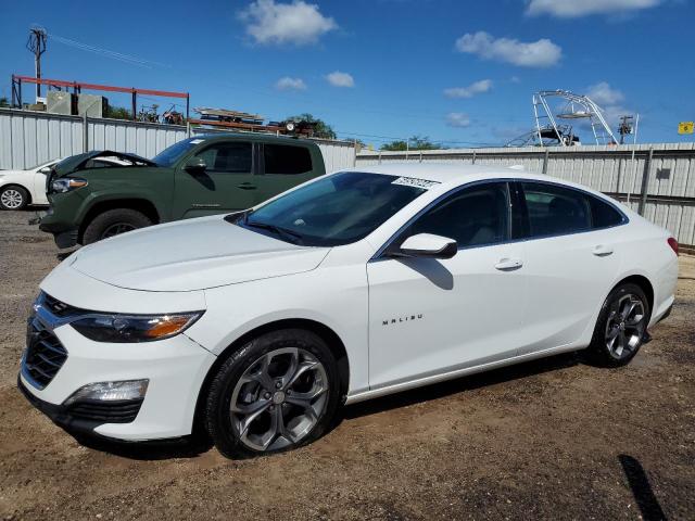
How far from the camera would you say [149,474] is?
2.85 m

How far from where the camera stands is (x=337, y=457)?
10.2 feet

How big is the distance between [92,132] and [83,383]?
16.6 m

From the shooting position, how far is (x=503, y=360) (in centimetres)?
388

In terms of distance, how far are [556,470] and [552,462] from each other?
8 centimetres

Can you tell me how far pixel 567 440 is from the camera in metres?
3.45

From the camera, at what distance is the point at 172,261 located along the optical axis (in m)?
2.99

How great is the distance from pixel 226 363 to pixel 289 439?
0.62m

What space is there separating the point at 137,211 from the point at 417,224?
5.11 meters

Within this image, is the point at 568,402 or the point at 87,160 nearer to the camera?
the point at 568,402

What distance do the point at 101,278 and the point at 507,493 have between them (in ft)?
7.43

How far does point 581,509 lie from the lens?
274 cm

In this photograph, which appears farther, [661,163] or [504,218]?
[661,163]

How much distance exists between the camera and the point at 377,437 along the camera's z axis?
3.36 metres

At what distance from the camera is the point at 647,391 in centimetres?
430

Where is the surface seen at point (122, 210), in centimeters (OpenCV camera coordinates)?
(-283, -64, 730)

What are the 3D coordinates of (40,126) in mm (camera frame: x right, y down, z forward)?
(-8798, -3846, 16656)

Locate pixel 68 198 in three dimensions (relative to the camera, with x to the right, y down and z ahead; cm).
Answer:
(-334, -75, 696)

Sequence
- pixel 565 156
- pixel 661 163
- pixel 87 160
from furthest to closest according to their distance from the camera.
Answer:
pixel 565 156 > pixel 661 163 > pixel 87 160

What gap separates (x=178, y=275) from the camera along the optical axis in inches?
110

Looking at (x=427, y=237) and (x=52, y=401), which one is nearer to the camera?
(x=52, y=401)

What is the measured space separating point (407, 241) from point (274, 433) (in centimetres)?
126

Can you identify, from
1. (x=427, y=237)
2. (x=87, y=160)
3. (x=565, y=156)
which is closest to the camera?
(x=427, y=237)
